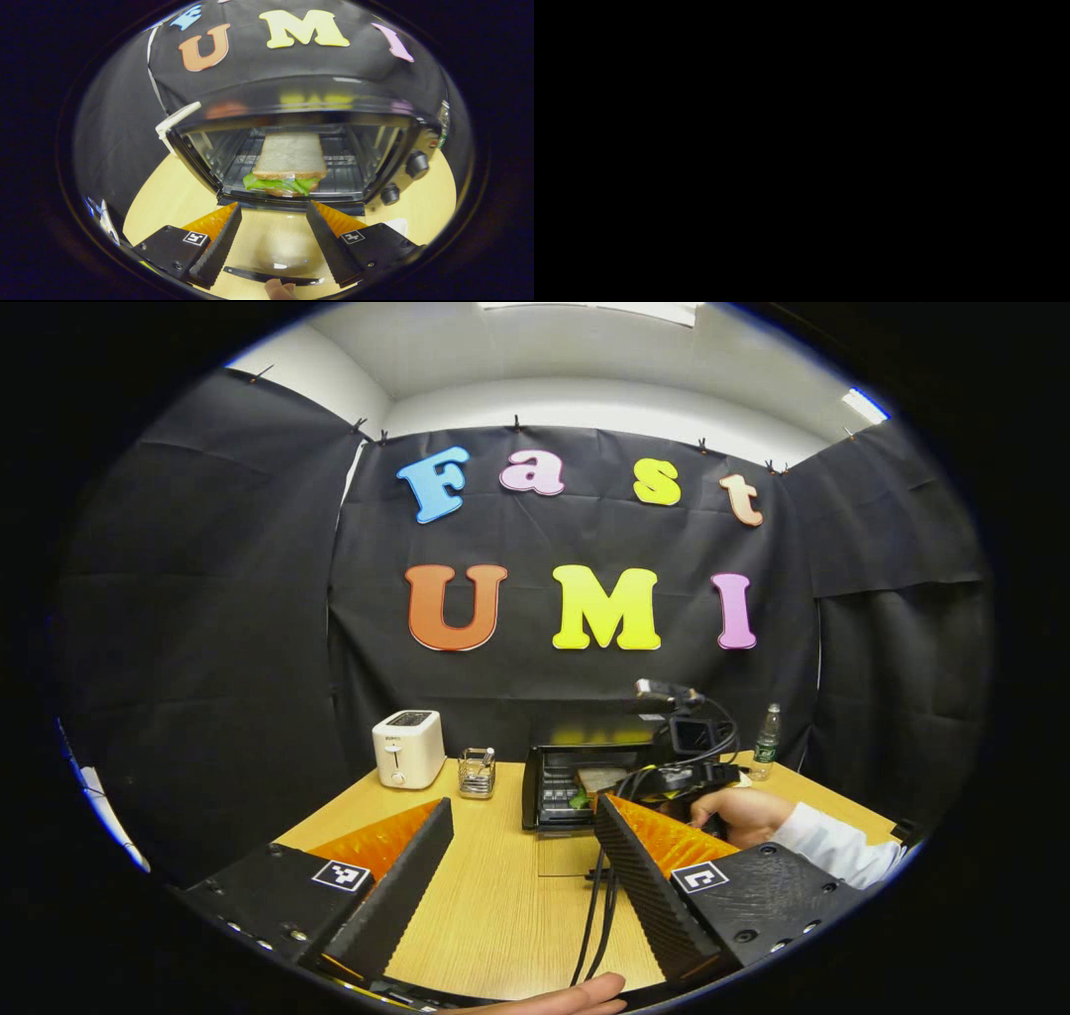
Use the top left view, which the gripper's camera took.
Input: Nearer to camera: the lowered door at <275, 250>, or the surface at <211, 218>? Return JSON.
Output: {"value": "surface at <211, 218>"}
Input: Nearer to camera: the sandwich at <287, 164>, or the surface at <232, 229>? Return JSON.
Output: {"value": "surface at <232, 229>"}
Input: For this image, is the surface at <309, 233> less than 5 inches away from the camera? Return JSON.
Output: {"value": false}
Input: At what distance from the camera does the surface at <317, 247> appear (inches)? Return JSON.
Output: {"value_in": 5.9}
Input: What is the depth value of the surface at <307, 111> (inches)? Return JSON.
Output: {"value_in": 4.1}
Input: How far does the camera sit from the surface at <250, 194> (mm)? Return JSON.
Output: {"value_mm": 243}
